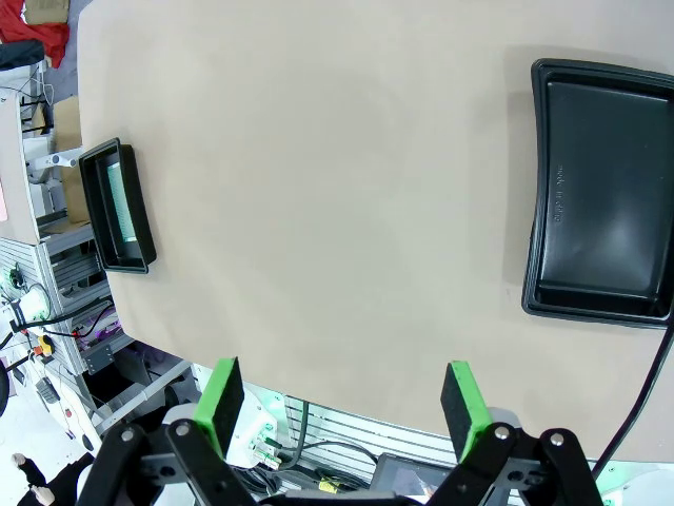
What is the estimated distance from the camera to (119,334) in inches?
61.75

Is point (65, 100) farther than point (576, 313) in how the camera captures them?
Yes

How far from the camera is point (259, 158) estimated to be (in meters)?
0.364

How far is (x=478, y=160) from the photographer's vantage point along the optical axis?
277 mm

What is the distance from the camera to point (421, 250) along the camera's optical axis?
0.324 meters

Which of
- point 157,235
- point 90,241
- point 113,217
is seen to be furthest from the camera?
point 90,241

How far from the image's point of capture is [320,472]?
27.89 inches

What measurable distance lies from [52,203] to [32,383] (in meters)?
1.487

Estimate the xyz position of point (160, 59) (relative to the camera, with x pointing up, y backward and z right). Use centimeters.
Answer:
(24.8, -37.8, -21.7)

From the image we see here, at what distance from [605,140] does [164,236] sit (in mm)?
503

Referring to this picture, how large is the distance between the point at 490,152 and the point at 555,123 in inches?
2.29

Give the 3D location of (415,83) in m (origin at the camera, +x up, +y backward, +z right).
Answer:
(0.144, -0.276, 0.062)

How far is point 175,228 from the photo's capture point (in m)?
0.454

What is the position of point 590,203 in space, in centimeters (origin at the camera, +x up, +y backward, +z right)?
(4.6, -24.4, 19.6)

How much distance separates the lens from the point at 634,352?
0.849 feet

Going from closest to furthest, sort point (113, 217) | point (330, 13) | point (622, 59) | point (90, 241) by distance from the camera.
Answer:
point (622, 59), point (330, 13), point (113, 217), point (90, 241)

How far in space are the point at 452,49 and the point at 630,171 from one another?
6.65 inches

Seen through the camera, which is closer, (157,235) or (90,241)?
(157,235)

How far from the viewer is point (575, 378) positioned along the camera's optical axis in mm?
293

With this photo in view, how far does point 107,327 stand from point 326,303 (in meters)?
1.977

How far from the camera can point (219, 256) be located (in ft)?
1.426

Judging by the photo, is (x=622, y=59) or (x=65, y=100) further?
(x=65, y=100)

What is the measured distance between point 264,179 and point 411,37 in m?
0.197
